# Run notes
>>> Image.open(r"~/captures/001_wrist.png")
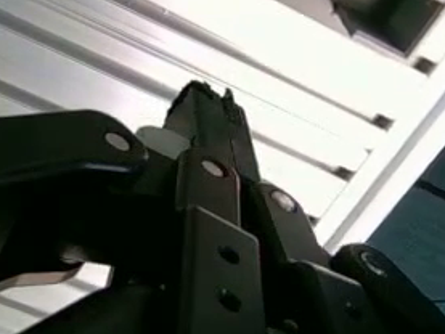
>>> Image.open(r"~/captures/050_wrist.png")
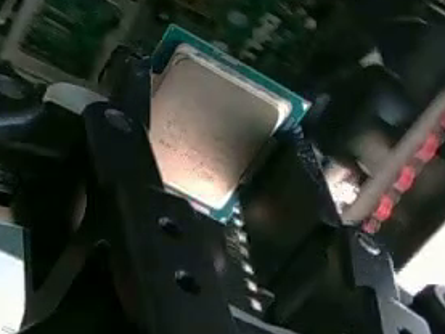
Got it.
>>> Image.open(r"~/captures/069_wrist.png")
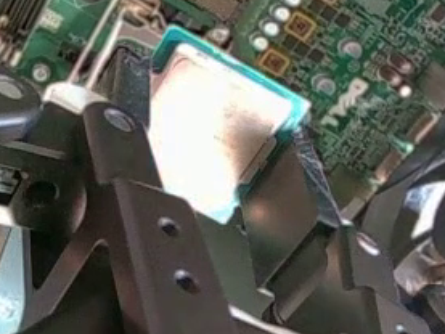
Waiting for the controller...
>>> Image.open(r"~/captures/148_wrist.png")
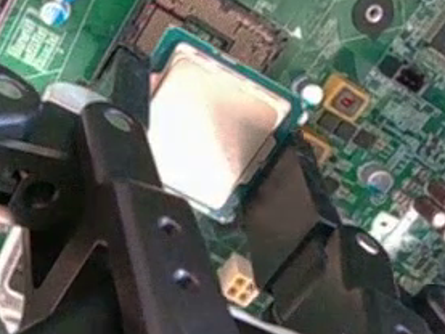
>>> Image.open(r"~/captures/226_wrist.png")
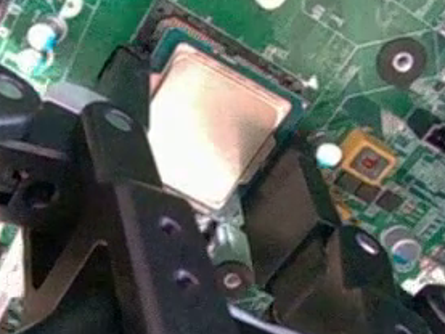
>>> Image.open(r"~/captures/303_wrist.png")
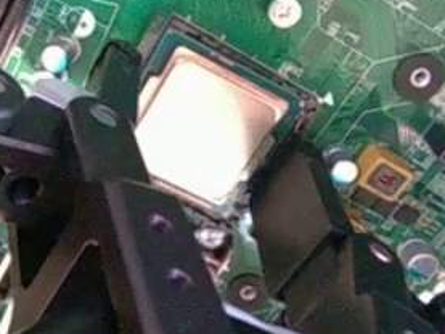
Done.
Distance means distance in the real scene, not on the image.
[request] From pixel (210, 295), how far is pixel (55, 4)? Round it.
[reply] My estimate is 9 cm.
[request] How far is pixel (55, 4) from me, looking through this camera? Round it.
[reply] Close to 15 cm.
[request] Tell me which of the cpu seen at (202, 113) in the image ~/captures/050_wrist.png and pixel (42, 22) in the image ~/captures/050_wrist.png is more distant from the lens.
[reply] Pixel (42, 22) in the image ~/captures/050_wrist.png, it's more distant.
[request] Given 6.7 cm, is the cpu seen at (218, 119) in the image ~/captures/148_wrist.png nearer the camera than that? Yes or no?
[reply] no
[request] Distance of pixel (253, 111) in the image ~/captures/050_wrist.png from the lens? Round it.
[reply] It's 15 cm away.
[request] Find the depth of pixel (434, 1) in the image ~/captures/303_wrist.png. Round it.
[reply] Maybe 15 cm.
